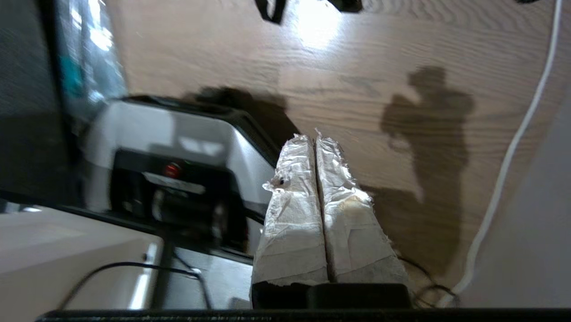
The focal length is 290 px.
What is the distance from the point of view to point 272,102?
0.744m

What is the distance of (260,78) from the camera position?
0.727 meters

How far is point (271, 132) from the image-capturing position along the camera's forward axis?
0.776m

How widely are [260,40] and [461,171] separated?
582 mm

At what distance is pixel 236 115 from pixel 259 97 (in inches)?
9.15

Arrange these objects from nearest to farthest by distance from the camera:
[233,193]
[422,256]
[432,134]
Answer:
[233,193] → [432,134] → [422,256]

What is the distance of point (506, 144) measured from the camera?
0.658m

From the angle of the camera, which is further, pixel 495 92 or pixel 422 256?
pixel 422 256

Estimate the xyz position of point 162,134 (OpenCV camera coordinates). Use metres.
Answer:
(-0.231, -0.049, 0.545)

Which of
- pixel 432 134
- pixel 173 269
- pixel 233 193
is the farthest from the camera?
pixel 432 134

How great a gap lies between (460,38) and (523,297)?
0.557 meters

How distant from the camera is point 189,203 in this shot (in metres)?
0.603

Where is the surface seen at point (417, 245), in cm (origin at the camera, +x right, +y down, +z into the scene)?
(37.7, 24.0, 81.6)

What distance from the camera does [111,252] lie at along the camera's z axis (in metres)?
0.324

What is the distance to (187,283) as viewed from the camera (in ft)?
1.170

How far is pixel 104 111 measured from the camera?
56.4 centimetres

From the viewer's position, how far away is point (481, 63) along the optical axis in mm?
608

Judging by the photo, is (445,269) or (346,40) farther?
(445,269)

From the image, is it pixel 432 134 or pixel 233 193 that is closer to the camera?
pixel 233 193

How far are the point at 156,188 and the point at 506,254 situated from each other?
32.25 inches

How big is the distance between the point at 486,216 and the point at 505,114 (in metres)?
0.269

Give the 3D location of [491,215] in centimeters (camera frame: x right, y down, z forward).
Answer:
(53.1, 14.0, 73.4)
